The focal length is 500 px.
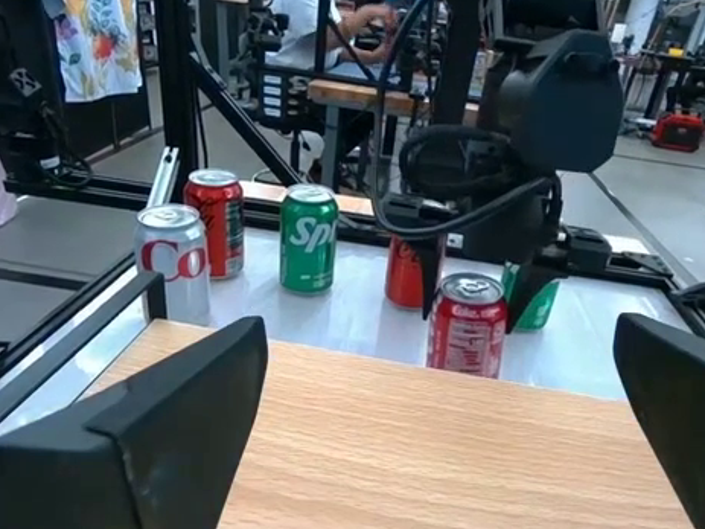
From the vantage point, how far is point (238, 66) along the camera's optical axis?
2333mm

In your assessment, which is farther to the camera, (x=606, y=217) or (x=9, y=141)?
(x=606, y=217)

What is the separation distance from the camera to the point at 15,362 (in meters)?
0.48

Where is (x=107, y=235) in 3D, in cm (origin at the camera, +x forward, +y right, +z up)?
(262.8, -124.2, 14.8)

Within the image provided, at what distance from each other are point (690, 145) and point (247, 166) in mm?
4978

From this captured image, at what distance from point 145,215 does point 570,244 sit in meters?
0.38

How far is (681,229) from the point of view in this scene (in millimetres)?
3440

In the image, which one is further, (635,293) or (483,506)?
(635,293)

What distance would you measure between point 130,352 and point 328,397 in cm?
11.0

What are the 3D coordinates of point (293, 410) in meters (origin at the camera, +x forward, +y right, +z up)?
(0.247, -0.029, -0.072)

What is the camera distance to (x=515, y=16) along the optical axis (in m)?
0.33

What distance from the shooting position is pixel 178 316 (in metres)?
0.51

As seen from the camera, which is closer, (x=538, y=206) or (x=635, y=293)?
(x=538, y=206)

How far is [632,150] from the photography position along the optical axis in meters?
5.10

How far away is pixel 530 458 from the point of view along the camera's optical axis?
0.751 feet

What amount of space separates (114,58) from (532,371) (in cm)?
380.7

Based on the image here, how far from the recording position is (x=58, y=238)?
256.6cm

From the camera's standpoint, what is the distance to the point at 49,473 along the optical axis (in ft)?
0.17

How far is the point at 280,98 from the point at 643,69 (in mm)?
4696

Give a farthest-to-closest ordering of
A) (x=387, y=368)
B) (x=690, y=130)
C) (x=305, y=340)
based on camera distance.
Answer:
(x=690, y=130) → (x=305, y=340) → (x=387, y=368)

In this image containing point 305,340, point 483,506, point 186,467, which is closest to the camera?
point 186,467

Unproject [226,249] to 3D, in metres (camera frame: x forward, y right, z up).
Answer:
(0.609, -0.150, 0.019)

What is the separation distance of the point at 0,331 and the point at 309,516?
2.09 meters
